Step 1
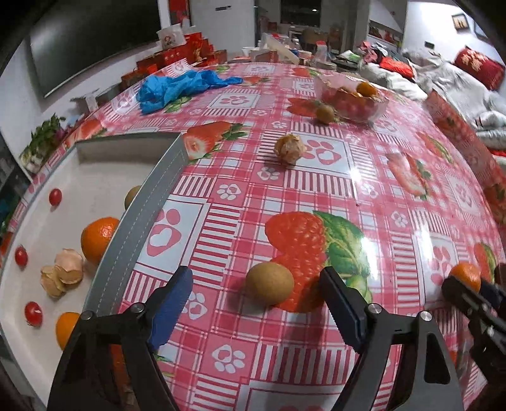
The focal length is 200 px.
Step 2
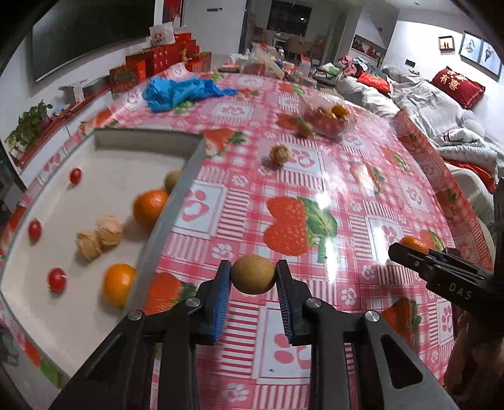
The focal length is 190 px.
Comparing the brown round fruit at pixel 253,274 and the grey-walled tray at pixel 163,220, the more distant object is the grey-walled tray.
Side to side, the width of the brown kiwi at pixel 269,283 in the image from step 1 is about 3 centimeters.
